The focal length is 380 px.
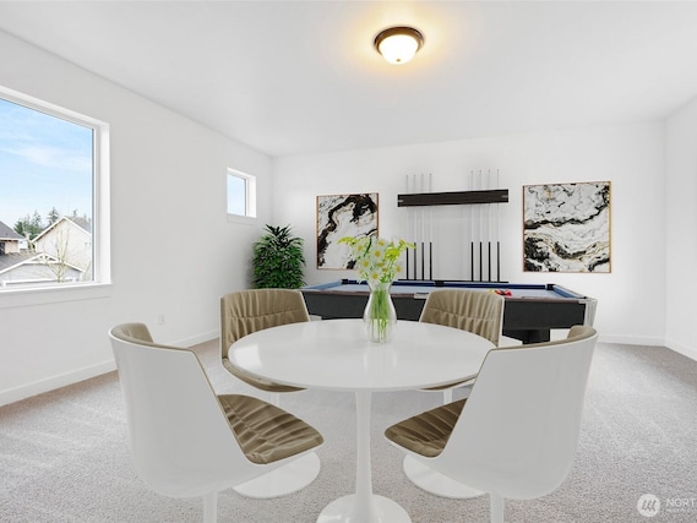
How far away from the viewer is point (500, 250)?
4.80 m

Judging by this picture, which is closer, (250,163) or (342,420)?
(342,420)

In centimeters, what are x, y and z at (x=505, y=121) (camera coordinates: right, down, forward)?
(180, -160, 426)

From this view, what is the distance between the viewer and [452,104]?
3.79 metres

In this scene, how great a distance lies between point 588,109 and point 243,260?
4.51 m

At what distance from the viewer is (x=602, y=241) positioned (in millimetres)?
4429

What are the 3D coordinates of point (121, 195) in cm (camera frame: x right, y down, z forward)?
(-209, -61, 353)

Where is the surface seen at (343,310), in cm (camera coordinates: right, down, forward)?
(-4, 42, 319)

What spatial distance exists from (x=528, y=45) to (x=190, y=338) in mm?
4307

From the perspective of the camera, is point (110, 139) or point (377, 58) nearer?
point (377, 58)

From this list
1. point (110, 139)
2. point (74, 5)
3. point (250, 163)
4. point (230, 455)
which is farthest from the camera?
point (250, 163)

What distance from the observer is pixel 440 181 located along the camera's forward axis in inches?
201

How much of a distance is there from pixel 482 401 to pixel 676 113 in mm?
4765

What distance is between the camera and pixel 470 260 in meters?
4.90

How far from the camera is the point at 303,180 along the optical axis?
5809mm

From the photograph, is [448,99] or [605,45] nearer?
[605,45]

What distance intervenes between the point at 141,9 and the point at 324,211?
11.7 ft

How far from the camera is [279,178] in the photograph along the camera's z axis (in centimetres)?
595

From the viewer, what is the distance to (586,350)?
96cm

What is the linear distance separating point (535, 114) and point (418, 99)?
1.39 metres

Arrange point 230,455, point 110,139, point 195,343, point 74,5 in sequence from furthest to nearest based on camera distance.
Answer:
point 195,343 → point 110,139 → point 74,5 → point 230,455

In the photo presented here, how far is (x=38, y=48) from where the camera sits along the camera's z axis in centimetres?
285

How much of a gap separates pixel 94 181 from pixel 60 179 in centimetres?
26
